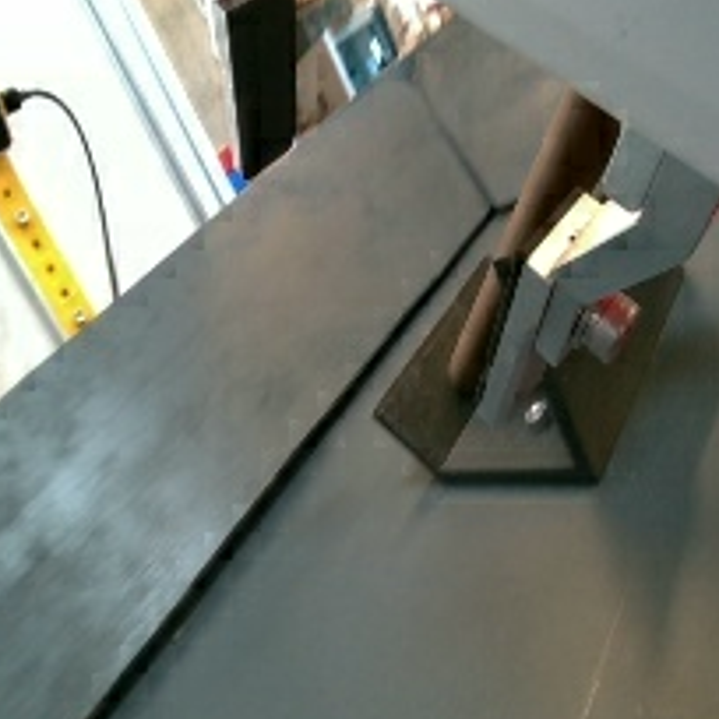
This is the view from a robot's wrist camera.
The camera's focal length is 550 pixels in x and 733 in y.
Please tell me the depth of the spot at (47,615) as seen from the camera.
A. 32 cm
B. 115 cm
C. 61 cm
Answer: A
The spot at (639,541) from the spot at (15,347), distance?
A. 25 cm
B. 17 cm
C. 52 cm
D. 36 cm
Answer: C
Let me know the depth of the spot at (417,660).
A. 20 cm
B. 41 cm
Answer: A
Is the distance from the camera to the spot at (407,326) greater than the distance to the spot at (389,121)?
A. Yes
B. No
Answer: B
